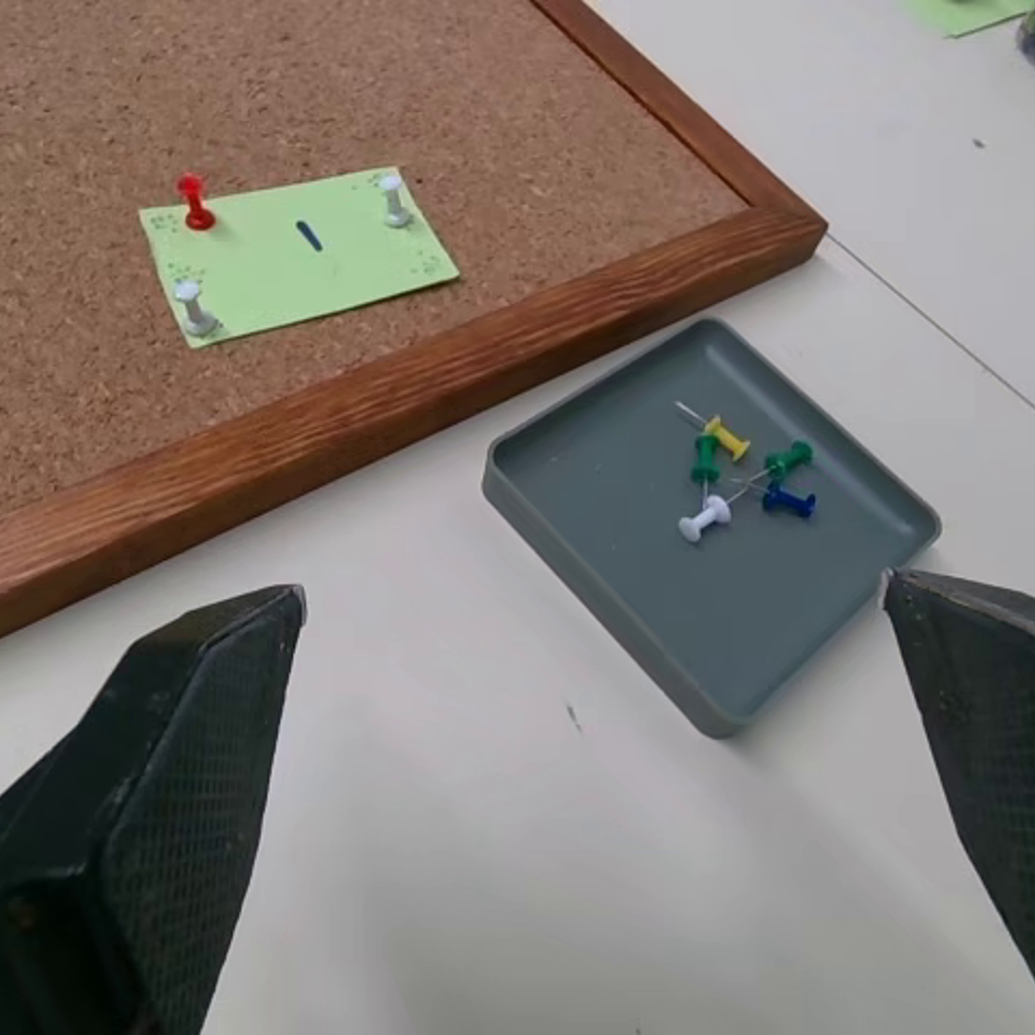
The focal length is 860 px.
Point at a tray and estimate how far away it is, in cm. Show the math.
Position in the image: (581, 529)
Opposite edges: (586, 387), (833, 637)
Apparent span = √((833 - 586)² + (637 - 387)²) = 351 px
Physical span ≈ 8.9 cm
Distance = focal length × physical span / apparent span = 860 × 8.9 / 351 = 21.8 cm
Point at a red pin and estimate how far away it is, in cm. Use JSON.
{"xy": [195, 203], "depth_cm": 22.3}
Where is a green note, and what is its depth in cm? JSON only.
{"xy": [296, 253], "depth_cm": 22.9}
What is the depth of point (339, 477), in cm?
20.7
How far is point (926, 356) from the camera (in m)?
0.276
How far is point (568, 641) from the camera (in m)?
0.198
